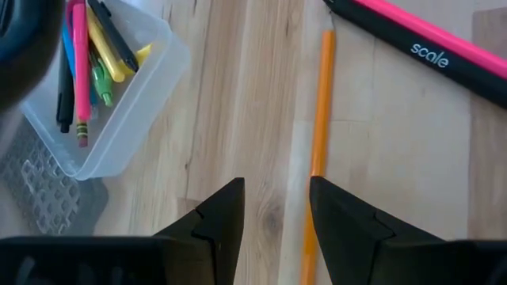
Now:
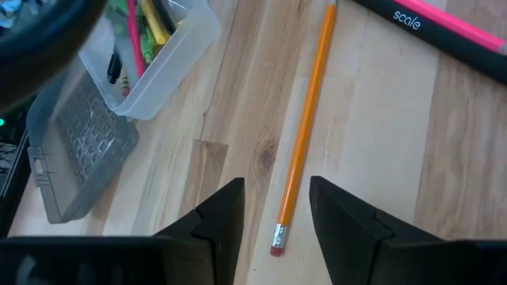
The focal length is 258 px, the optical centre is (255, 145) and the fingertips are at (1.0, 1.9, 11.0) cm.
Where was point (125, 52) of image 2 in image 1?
[75, 91]
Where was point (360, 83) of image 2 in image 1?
[377, 130]
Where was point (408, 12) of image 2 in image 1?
[430, 45]
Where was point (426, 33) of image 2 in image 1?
[455, 72]
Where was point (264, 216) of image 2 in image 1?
out of view
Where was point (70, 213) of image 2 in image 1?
out of view
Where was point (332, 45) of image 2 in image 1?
[336, 81]
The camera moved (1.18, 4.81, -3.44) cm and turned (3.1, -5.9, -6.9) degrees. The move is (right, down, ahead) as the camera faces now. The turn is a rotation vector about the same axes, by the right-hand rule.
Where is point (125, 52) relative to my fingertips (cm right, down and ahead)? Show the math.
Match in image 1: (75, 91)
Lens distortion: small
Corrected for the turn = (75, 91) rotated by (-3.1, 5.9, 6.9) degrees = (120, 90)
Disparity in y = 90 - 52 = 38 px
Pixels from centre = 90 - 145 = -55 px
Depth = (focal length * move down - pixels from centre * move ahead) / disparity = (258 * 4.81 - (-55) * (-3.44)) / 38 = (1240.98 - 189.2) / 38 = 1051.78 / 38 = 27.7 cm
Right of the camera: about -14.2 cm
Down from the camera: about -10.1 cm
Offset = (right, down, depth) - fingertips = (-14.2, -10.1, 27.7) - (1.0, 1.9, 11.0) = (-15.2, -12.0, 16.7) cm
Between the fingers? no
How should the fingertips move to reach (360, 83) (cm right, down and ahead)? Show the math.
Match in image 1: (377, 130)
Lens distortion: small
Corrected for the turn = (377, 130) rotated by (-3.1, 5.9, 6.9) degrees = (411, 161)
Disparity in y = 161 - 83 = 78 px
Pixels from centre = 161 - 145 = 16 px
Depth = (focal length * move down - pixels from centre * move ahead) / disparity = (258 * 4.81 - 16 * (-3.44)) / 78 = (1240.98 - (-55.04)) / 78 = 1296.02 / 78 = 16.6 cm
Right of the camera = (x - centre x) * depth / focal length = (360 - 255) * 16.6 / 258 = 6.8 cm
Down from the camera = (y - centre y) * depth / focal length = (83 - 145) * 16.6 / 258 = -4.0 cm
Offset = (right, down, depth) - fingertips = (6.8, -4.0, 16.6) - (1.0, 1.9, 11.0) = (5.8, -5.9, 5.6) cm
Between the fingers? no
